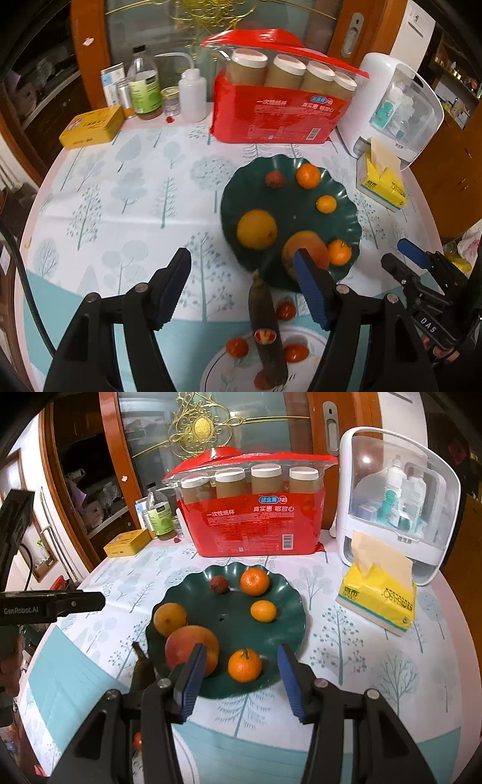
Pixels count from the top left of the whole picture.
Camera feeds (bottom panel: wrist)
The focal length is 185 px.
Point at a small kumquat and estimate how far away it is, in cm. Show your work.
Location: (263, 611)
Edge pixels: (250, 611), (277, 611)
Apparent size = 277 - 250 = 27 px
Actual size ~ 3.8 cm
Distance = focal length * actual size / apparent size = 185 * 3.8 / 27 = 26.0 cm
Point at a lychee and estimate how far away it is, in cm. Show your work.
Location: (217, 584)
Edge pixels: (213, 577), (227, 592)
Apparent size = sqrt((227 - 213)**2 + (592 - 577)**2) = 21 px
Actual size ~ 3.5 cm
Distance = focal length * actual size / apparent size = 185 * 3.5 / 21 = 30.8 cm
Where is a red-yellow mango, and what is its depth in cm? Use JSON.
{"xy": [186, 645], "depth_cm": 18.8}
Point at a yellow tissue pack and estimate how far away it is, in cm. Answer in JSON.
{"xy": [380, 597], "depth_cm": 20.9}
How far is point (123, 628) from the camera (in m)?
0.305
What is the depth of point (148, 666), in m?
0.209
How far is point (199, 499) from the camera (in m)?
0.299
